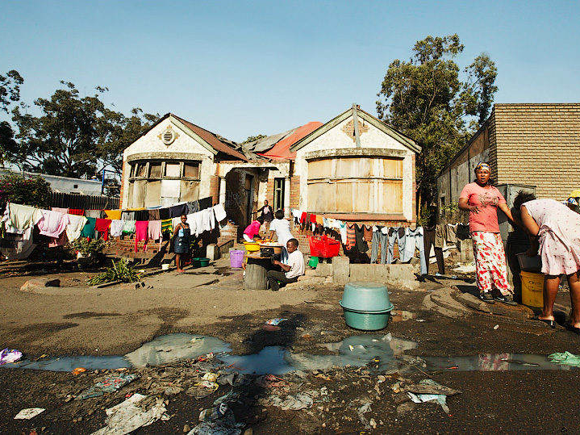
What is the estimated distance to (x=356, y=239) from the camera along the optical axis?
998 cm

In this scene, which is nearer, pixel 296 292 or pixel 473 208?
pixel 473 208

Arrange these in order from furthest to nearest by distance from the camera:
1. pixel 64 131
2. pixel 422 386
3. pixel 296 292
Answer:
pixel 64 131 > pixel 296 292 > pixel 422 386

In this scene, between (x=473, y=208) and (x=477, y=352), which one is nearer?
(x=477, y=352)

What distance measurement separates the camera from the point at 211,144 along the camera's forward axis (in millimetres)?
12950

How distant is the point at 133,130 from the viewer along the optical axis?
31.9m

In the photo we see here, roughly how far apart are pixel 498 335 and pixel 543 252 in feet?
3.86

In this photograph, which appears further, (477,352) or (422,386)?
(477,352)

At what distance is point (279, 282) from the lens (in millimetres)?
7144

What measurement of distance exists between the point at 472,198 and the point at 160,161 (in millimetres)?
11522

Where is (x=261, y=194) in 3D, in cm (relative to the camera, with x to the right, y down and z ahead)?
(-116, -95, 1416)

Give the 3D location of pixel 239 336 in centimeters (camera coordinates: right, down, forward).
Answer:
(-62, 148, 417)

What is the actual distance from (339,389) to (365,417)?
1.35 ft

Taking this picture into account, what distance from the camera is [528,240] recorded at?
499cm

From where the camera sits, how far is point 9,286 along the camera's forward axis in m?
7.93

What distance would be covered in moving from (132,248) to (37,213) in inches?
144

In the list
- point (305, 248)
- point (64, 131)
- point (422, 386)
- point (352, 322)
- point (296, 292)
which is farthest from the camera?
point (64, 131)

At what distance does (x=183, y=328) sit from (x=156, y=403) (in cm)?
204

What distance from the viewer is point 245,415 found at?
2.38 meters

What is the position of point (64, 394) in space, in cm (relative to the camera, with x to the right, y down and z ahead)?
(-180, 142, 277)

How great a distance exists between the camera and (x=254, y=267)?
7.11m

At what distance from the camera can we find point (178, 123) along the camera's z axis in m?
13.1

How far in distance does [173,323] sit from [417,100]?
19231 mm
